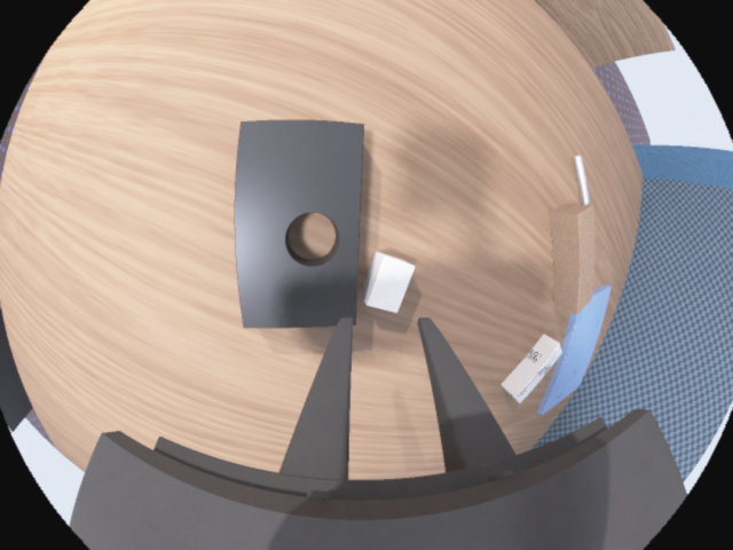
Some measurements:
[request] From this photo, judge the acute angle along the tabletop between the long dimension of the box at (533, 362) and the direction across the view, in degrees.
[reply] 43
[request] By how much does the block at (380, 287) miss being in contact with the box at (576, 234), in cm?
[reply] 16.0
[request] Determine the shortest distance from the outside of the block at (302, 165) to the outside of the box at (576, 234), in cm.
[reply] 18.6
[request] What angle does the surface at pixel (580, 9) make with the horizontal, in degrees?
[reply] 90
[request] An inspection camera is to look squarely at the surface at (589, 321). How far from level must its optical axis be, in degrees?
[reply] 90
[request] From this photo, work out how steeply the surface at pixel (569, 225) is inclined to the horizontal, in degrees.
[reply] 90
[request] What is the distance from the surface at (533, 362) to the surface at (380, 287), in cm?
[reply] 20.6
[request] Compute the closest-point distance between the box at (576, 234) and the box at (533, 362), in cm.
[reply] 3.5
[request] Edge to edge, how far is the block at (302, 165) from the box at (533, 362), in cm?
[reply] 19.7
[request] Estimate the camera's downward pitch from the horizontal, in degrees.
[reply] 70
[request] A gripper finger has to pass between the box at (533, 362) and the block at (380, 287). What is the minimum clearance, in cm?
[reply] 17.9
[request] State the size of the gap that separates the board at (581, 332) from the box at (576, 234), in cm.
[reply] 2.5
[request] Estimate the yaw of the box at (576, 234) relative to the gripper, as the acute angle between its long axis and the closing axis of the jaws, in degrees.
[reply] 70
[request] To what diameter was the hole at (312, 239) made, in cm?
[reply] 2.8
